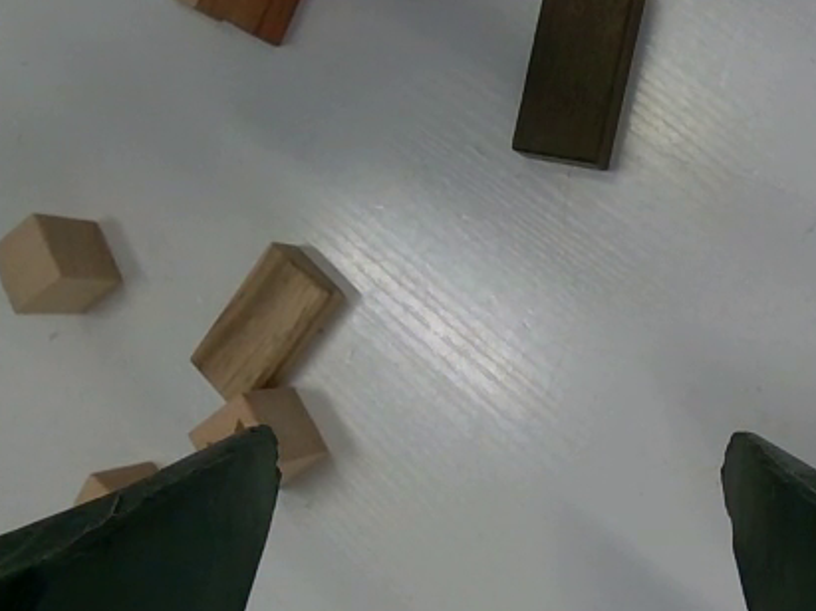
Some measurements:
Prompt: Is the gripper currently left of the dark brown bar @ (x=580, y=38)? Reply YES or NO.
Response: YES.

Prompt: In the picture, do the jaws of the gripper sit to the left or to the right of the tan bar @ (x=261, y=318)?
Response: Right.

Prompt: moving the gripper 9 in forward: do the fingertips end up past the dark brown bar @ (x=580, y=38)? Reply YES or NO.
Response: YES.

